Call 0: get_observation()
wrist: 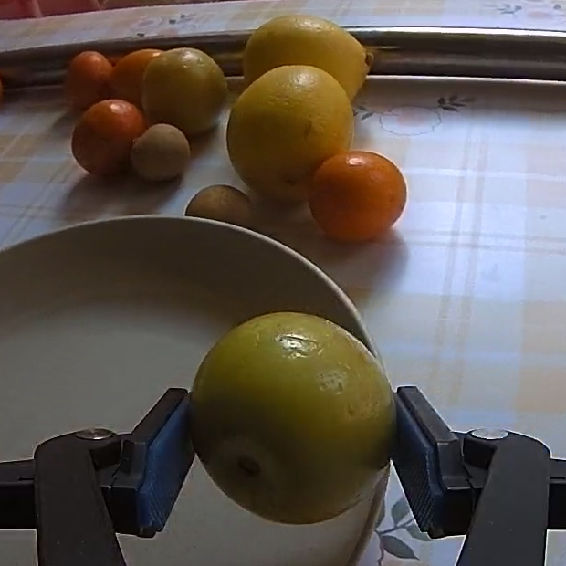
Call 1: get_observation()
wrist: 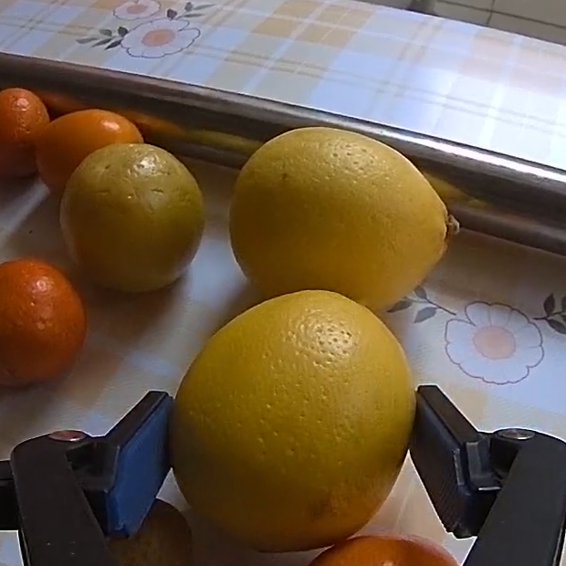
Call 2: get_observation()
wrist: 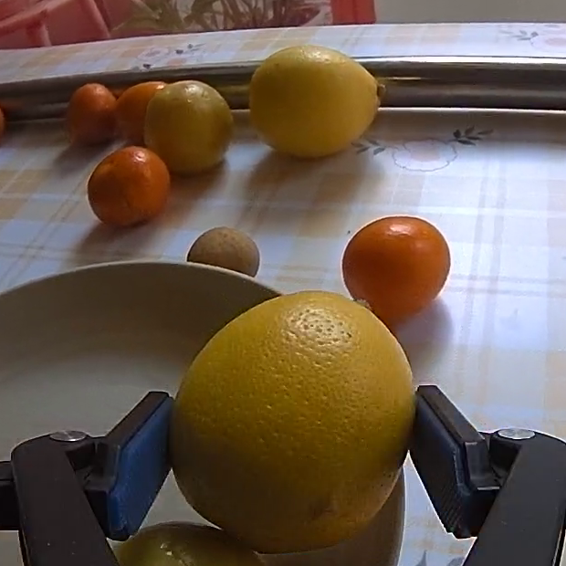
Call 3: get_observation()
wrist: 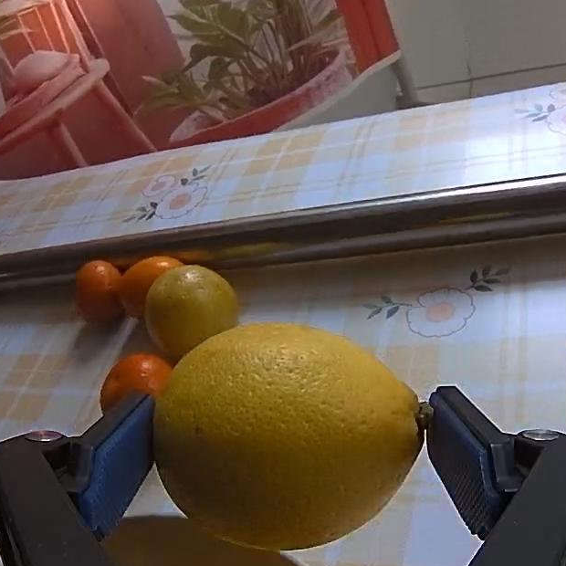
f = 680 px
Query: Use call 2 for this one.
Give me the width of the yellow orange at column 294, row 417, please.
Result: 46 millimeters.
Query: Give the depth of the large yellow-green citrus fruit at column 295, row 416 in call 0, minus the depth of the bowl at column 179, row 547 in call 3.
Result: -114 millimeters.
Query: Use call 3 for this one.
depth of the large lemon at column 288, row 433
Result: 120 millimeters.
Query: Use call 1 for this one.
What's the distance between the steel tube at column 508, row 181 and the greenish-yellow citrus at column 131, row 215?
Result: 119 millimeters.
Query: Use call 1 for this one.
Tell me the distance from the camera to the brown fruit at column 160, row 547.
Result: 142 millimeters.
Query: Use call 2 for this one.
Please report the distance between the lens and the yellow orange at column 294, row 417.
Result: 116 millimeters.
